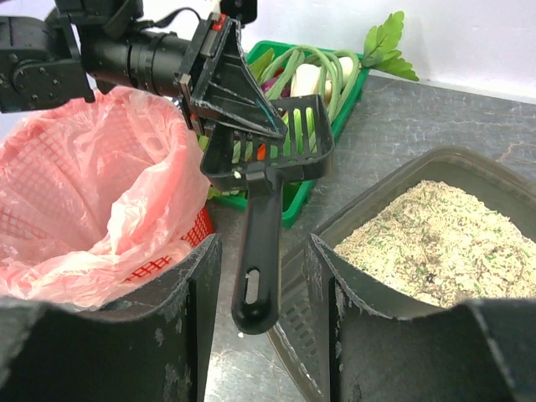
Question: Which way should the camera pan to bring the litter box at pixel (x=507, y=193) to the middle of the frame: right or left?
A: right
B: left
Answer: A

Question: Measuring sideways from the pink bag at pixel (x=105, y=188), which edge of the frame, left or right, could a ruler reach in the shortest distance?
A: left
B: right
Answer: A

